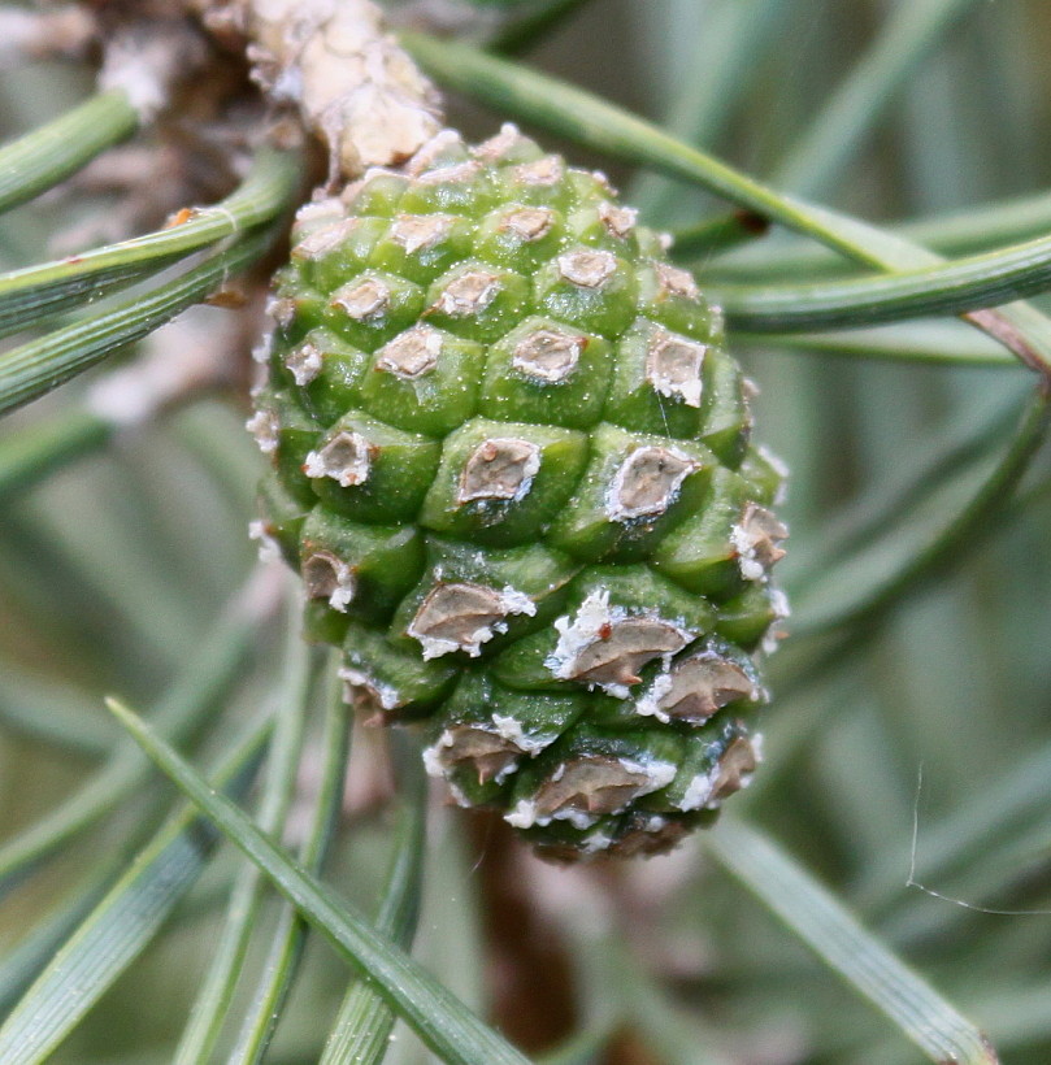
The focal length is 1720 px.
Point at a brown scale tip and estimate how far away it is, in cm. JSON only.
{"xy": [624, 651], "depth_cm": 7.2}
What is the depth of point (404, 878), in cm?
8.3
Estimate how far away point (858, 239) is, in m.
0.080
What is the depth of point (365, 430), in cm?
7.2
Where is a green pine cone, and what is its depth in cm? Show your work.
Pixel: (525, 490)
Opposite edges: (411, 162), (655, 848)
Size in the image = sqrt((655 - 411)^2 + (848 - 162)^2) = 728 px
True size ≈ 3.1 cm
Distance from the camera = focal length * true size / size in the image = 1720 * 3.1 / 728 = 7.3 cm
